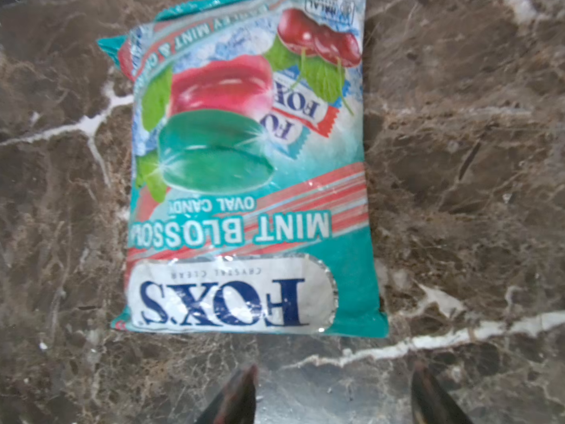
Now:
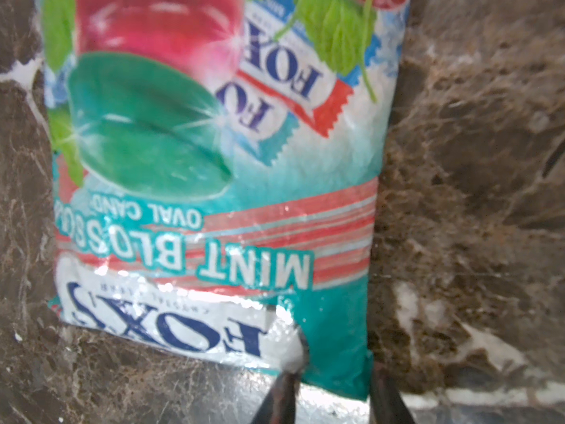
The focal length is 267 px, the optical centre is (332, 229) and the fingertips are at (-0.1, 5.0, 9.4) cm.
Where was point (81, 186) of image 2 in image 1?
[162, 201]
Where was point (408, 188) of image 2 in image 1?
[376, 192]
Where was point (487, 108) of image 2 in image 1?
[421, 139]
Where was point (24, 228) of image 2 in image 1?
[67, 245]
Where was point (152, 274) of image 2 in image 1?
[218, 251]
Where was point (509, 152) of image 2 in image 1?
[437, 165]
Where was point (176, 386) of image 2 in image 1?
[194, 370]
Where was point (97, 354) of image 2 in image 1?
[121, 351]
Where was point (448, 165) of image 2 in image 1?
[401, 176]
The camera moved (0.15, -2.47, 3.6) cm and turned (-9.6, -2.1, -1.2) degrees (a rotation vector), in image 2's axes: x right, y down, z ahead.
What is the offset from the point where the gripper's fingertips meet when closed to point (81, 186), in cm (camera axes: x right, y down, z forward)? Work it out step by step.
Same point in image 1: (162, 201)
Lens distortion: small
With the camera's turn undone = (162, 201) rotated by (9.6, 2.1, 1.2) degrees = (171, 152)
Disparity in x = 171 − 81 = 90 px
Pixels from centre = 171 − 332 = -161 px
Depth = (focal length × move right − pixels from centre × move ahead) ÷ disparity = (267 × 0.15 − (-161) × 3.6) ÷ 90 = (40.05 − (-579.6)) ÷ 90 = 619.65 ÷ 90 = 6.9 cm
Right of the camera = (x − centre x) × depth ÷ focal length = (81 − 332) × 6.9 ÷ 267 = -6.5 cm
Down from the camera = (y − centre y) × depth ÷ focal length = (186 − 229) × 6.9 ÷ 267 = -1.1 cm
Offset = (right, down, depth) − fingertips = (-6.5, -1.1, 6.9) − (-0.1, 5.0, 9.4) = (-6.4, -6.1, -2.5) cm
Is that point where the fingertips would close? no
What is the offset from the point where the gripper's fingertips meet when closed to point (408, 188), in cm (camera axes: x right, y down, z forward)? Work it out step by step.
Same point in image 1: (376, 192)
Lens distortion: small
With the camera's turn undone = (376, 192) rotated by (9.6, 2.1, 1.2) degrees = (389, 146)
Disparity in y = 146 − 188 = -42 px
Pixels from centre = 146 − 229 = -83 px
Depth = (focal length × move down − pixels from centre × move ahead) ÷ disparity = (267 × (-2.47) − (-83) × 3.6) ÷ (-42) = (-659.49 − (-298.8)) ÷ (-42) = -360.69 ÷ (-42) = 8.6 cm
Right of the camera = (x − centre x) × depth ÷ focal length = (408 − 332) × 8.6 ÷ 267 = 2.4 cm
Down from the camera = (y − centre y) × depth ÷ focal length = (188 − 229) × 8.6 ÷ 267 = -1.3 cm
Offset = (right, down, depth) − fingertips = (2.4, -1.3, 8.6) − (-0.1, 5.0, 9.4) = (2.5, -6.3, -0.8) cm
Is that point where the fingertips would close? no
